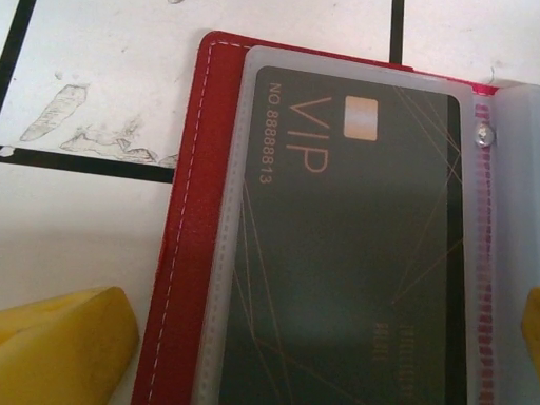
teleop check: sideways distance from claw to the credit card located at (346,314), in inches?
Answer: right by 0.2 inches
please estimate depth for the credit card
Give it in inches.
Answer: ~3.6 inches
